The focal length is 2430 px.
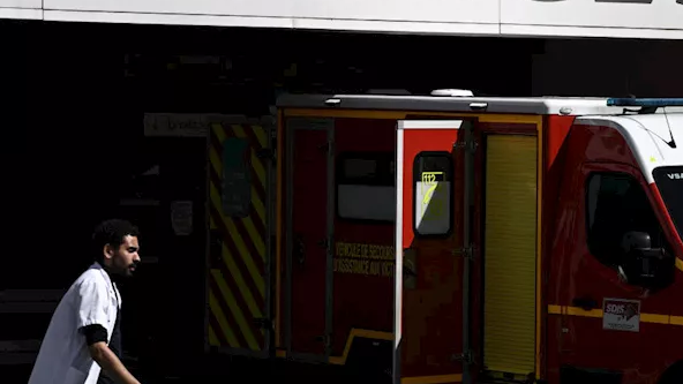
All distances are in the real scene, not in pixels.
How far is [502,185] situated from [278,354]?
3013 millimetres

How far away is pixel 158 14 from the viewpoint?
18.8 metres

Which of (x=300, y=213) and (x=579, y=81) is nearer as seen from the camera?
(x=300, y=213)

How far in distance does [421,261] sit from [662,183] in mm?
2149

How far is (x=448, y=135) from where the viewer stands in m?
17.7

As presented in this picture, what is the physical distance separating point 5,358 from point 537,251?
7.89 m

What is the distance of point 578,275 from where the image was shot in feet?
55.0

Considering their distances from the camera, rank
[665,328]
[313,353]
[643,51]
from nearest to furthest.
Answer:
[665,328] → [313,353] → [643,51]

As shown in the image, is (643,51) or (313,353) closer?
(313,353)

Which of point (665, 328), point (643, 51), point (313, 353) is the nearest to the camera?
point (665, 328)

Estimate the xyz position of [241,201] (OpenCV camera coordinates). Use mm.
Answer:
(-842, 78, 20509)

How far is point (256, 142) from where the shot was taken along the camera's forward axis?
20106 millimetres

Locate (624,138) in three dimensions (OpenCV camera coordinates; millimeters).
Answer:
(1930, -362, 16595)

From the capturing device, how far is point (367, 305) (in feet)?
60.1

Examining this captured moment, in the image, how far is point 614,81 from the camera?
23.8 metres

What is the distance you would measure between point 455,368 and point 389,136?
71.3 inches

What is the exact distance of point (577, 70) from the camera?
80.2 feet

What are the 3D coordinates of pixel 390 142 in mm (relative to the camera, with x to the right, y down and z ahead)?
(365, -369, 18114)

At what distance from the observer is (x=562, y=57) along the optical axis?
81.2 feet

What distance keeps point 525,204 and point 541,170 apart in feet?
1.06

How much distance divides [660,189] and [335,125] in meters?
3.35

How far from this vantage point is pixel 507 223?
17.5m

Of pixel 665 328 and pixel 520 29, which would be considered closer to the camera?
pixel 665 328
